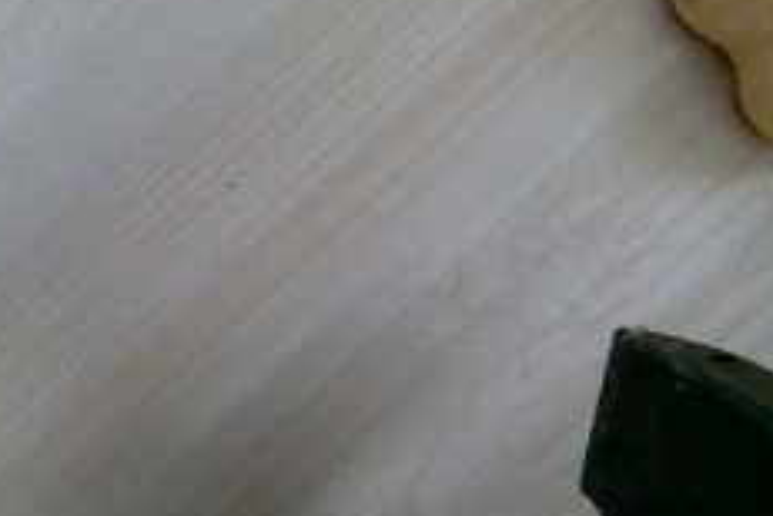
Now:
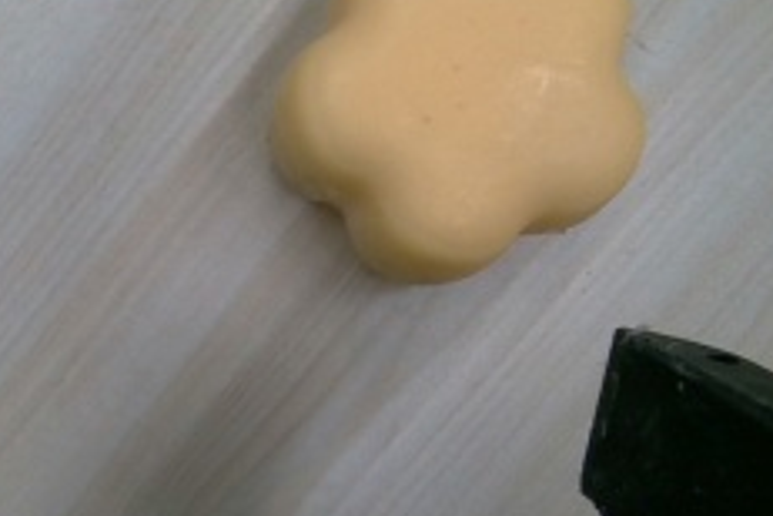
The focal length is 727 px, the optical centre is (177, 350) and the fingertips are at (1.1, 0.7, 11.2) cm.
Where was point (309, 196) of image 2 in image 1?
[706, 32]
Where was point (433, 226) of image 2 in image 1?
out of view
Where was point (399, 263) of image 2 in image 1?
out of view
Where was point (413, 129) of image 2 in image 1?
out of view
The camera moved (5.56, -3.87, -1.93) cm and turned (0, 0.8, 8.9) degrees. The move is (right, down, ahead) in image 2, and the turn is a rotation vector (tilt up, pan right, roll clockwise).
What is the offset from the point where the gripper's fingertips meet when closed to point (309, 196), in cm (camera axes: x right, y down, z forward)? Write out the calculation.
In image 1: (706, 32)
Lens distortion: small
Corrected for the turn = (706, 32) rotated by (0, -0.8, -8.9) degrees = (636, -41)
Disparity in x = 636 - 309 = 327 px
Pixels from centre = 636 - 177 = 459 px
Depth = (focal length × move right - pixels from centre × move ahead) / disparity = (727 × 5.56 - 459 × (-1.93)) / 327 = (4042.12 - (-885.87)) / 327 = 4927.99 / 327 = 15.1 cm
Right of the camera = (x - centre x) × depth / focal length = (309 - 177) × 15.1 / 727 = 2.7 cm
Down from the camera = (y - centre y) × depth / focal length = (196 - 350) × 15.1 / 727 = -3.2 cm
Offset = (right, down, depth) - fingertips = (2.7, -3.2, 15.1) - (1.1, 0.7, 11.2) = (1.6, -3.9, 3.9) cm
If I closed now, would that point be between the fingertips? no
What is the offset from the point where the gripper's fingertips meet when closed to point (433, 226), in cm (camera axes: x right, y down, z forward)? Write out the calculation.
In image 1: out of view, so can't triangulate
Depth by eye ≈ 12.3 cm
Right of the camera = (x - centre x) × depth / focal length = (433 - 177) × 12.3 / 727 = 4.3 cm
Down from the camera = (y - centre y) × depth / focal length = (226 - 350) × 12.3 / 727 = -2.1 cm
Offset = (right, down, depth) - fingertips = (4.3, -2.1, 12.3) - (1.1, 0.7, 11.2) = (3.2, -2.8, 1.1) cm
If I closed now, would that point be between the fingertips? no
